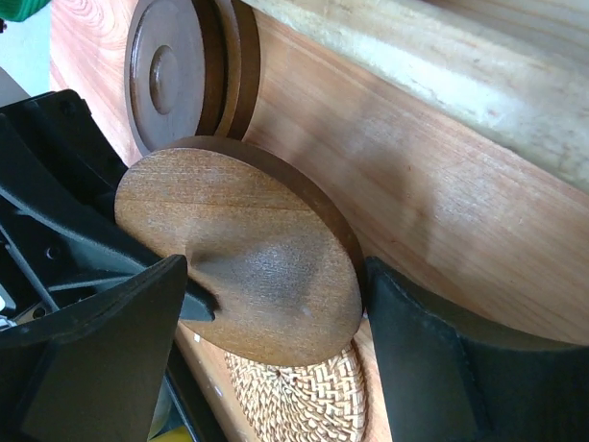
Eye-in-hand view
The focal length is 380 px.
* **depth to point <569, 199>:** 10.1cm
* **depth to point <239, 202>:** 12.6cm
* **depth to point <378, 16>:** 7.8cm
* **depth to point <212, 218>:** 13.4cm
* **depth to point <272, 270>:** 13.6cm
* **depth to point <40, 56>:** 53.9cm
